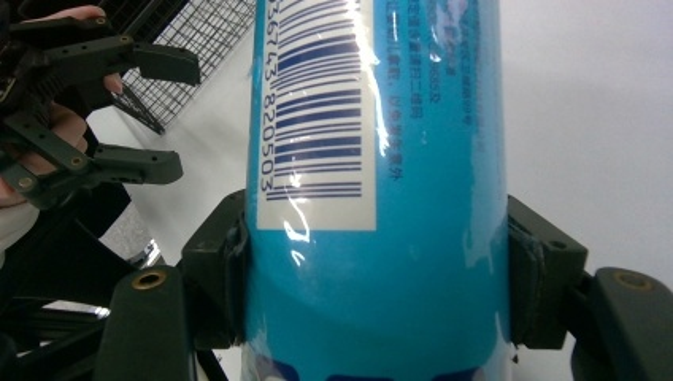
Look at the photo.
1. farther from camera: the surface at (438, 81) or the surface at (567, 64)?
surface at (567, 64)
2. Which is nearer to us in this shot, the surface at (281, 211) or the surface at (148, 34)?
surface at (281, 211)
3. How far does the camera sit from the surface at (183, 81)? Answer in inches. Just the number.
9.3
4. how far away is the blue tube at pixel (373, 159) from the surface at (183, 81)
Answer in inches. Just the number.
8.6
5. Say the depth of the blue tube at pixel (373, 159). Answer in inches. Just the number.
2.4
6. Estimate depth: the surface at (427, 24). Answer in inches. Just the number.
2.5
